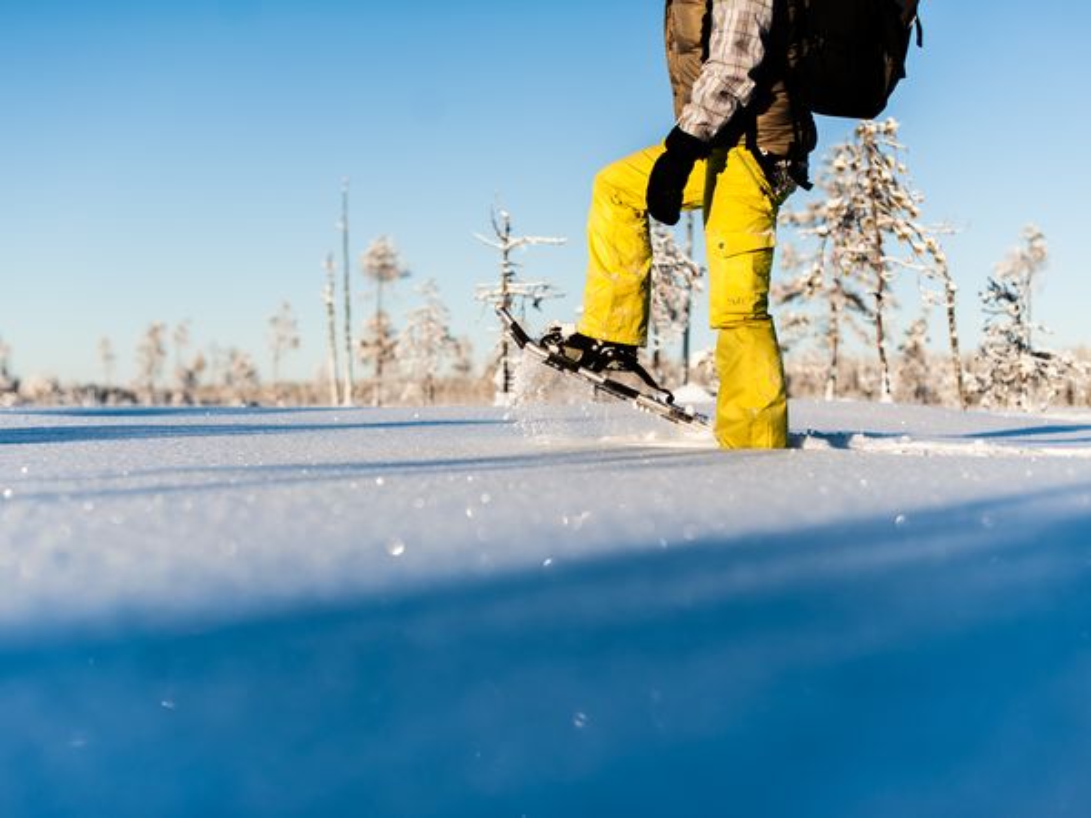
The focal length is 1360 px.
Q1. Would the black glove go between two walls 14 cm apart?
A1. Yes.

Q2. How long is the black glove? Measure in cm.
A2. I'd say 25 cm.

